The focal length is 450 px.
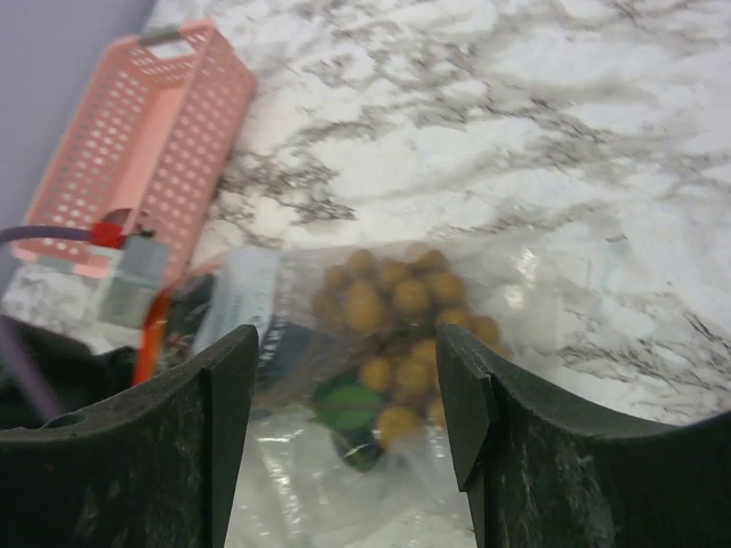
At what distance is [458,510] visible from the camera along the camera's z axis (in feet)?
0.952

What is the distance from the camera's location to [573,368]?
0.938 feet

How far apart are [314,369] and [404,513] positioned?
0.116 meters

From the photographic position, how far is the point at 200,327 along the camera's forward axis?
29.1cm

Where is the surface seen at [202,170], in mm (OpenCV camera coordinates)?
(-178, -114, 483)

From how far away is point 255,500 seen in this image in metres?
0.361

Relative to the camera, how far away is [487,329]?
0.933 feet

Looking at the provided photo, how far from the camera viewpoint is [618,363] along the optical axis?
27.5 cm

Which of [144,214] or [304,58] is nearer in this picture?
[144,214]

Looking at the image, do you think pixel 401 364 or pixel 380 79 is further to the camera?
pixel 380 79

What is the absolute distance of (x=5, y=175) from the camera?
65.5 centimetres

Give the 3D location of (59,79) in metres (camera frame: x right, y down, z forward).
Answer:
(-0.472, -0.302, 0.681)

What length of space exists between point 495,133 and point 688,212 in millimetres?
151

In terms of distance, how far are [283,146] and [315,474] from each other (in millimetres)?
324

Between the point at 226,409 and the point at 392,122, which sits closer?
the point at 226,409

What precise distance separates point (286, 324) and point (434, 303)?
0.336 ft

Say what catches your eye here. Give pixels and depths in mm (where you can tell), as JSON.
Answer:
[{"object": "balls", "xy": [399, 308], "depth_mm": 298}, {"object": "orange-red zip strip", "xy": [147, 333]}]

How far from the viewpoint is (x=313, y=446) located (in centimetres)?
35.2
